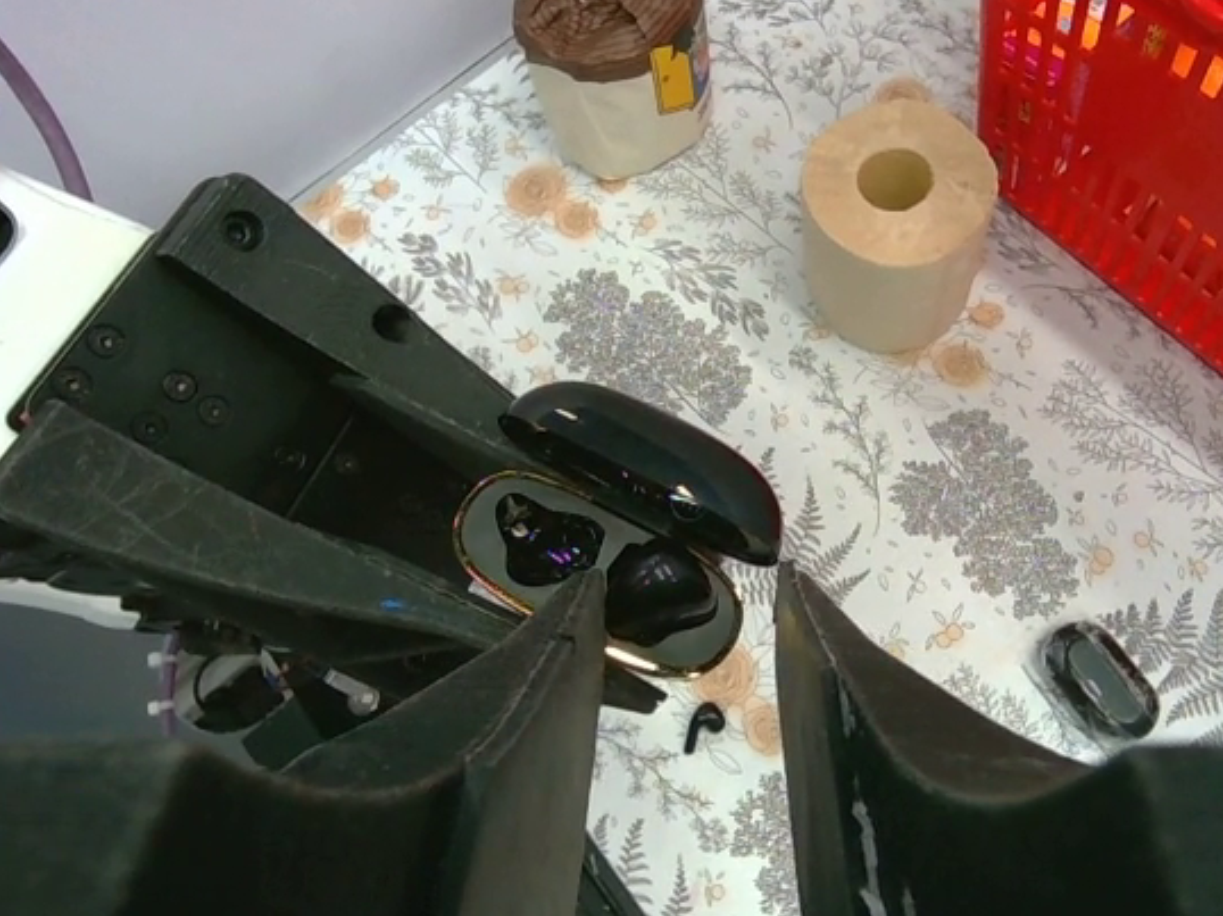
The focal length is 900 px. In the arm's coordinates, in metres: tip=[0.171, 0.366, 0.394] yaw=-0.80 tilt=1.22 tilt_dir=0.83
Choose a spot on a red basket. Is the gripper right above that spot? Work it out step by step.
Red basket: pixel (1205, 164)
Spot straight below the gripper: (693, 595)
Gap right in the picture ≈ 0.204 m
Gap up in the picture ≈ 0.243 m
Picture right, in the arm's axes = (cos(yaw), sin(yaw)) = (cos(-0.80), sin(-0.80)) = (0.697, -0.717)
Picture up, in the arm's axes = (-sin(yaw), cos(yaw)) = (0.717, 0.697)
Move = gap right × picture right + gap up × picture up = 0.204 × (0.697, -0.717) + 0.243 × (0.717, 0.697) = (0.316, 0.023) m
New position = tip + move = (0.171, 0.366) + (0.316, 0.023) = (0.487, 0.389) m
Length of the move = √(0.316² + 0.023²) = 0.317 m
Lined up (within 0.02 m)? 0.317 ≥ 0.02, so no
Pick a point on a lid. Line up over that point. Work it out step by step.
Lid: pixel (639, 460)
Spot straight below the gripper: (693, 595)
Gap right in the picture ≈ -0.007 m
Gap up in the picture ≈ 0.020 m
Picture right, in the arm's axes = (cos(yaw), sin(yaw)) = (cos(-0.80), sin(-0.80)) = (0.697, -0.717)
Picture up, in the arm's axes = (-sin(yaw), cos(yaw)) = (0.717, 0.697)
Move = gap right × picture right + gap up × picture up = -0.007 × (0.697, -0.717) + 0.020 × (0.717, 0.697) = (0.009, 0.019) m
New position = tip + move = (0.171, 0.366) + (0.009, 0.019) = (0.180, 0.385) m
Length of the move = √(0.009² + 0.019²) = 0.021 m
Lined up already (within 0.02 m)? 0.021 ≥ 0.02, so no
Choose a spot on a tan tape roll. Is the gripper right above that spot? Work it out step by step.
Tan tape roll: pixel (896, 187)
Spot straight below the gripper: (693, 595)
Gap right in the picture ≈ 0.069 m
Gap up in the picture ≈ 0.288 m
Picture right, in the arm's axes = (cos(yaw), sin(yaw)) = (cos(-0.80), sin(-0.80)) = (0.697, -0.717)
Picture up, in the arm's axes = (-sin(yaw), cos(yaw)) = (0.717, 0.697)
Move = gap right × picture right + gap up × picture up = 0.069 × (0.697, -0.717) + 0.288 × (0.717, 0.697) = (0.255, 0.151) m
New position = tip + move = (0.171, 0.366) + (0.255, 0.151) = (0.426, 0.517) m
Length of the move = √(0.255² + 0.151²) = 0.296 m
Lined up (within 0.02 m)? 0.296 ≥ 0.02, so no
